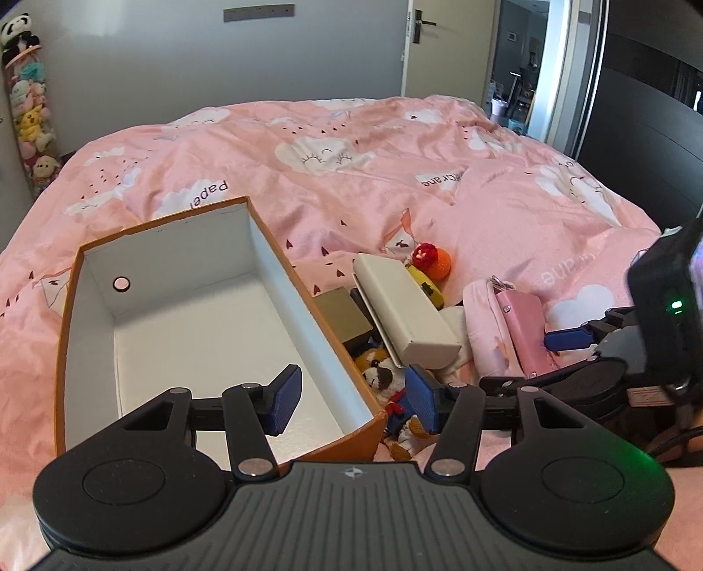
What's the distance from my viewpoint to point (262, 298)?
389 millimetres
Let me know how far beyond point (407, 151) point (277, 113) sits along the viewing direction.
195 millimetres
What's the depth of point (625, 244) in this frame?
268 millimetres
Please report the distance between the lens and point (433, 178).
626 millimetres
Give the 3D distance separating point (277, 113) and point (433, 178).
658 millimetres
